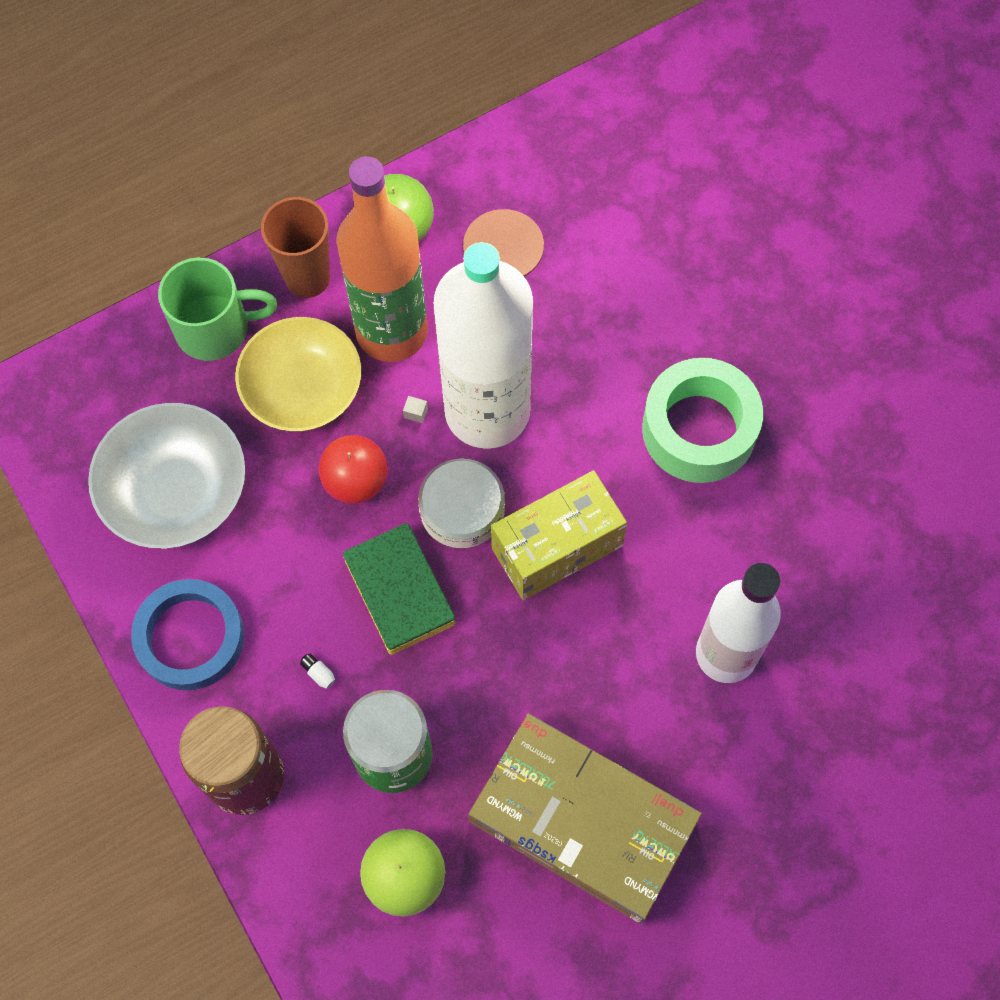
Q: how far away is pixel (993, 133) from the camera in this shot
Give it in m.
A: 1.7
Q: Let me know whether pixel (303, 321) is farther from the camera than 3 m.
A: no
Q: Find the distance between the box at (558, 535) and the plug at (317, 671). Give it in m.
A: 0.3
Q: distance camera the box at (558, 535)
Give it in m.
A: 1.5
